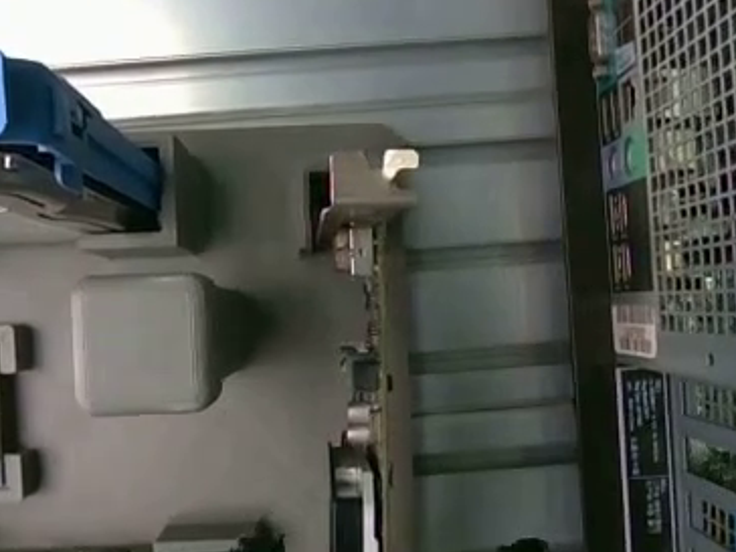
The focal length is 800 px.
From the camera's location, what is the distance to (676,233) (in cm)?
24.4

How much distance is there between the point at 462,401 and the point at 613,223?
8.8 cm

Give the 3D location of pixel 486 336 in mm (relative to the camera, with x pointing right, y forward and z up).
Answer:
(46, 311, -24)

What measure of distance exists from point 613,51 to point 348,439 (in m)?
0.163

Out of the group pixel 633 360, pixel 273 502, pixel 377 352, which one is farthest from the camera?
pixel 273 502

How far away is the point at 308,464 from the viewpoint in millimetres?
303

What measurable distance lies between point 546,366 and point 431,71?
123 mm

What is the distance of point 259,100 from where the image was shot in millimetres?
312

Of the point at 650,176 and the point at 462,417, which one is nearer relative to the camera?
the point at 650,176

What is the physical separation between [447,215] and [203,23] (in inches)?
4.73

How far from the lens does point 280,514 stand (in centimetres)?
30.1

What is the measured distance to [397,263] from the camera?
30.8 cm

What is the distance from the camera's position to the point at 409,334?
31.0cm

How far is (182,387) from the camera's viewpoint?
16.0 centimetres

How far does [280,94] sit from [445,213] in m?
0.079

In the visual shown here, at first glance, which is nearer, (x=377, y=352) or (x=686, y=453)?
(x=377, y=352)

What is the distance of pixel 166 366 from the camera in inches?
6.30

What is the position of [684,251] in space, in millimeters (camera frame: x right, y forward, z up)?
(93, 237, 7)

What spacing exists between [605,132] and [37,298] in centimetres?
22.0

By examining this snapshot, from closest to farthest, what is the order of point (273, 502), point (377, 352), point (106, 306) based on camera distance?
point (106, 306), point (377, 352), point (273, 502)

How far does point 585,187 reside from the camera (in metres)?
0.298

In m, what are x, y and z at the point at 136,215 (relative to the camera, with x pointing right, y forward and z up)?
(-0.073, 0.252, 0.019)
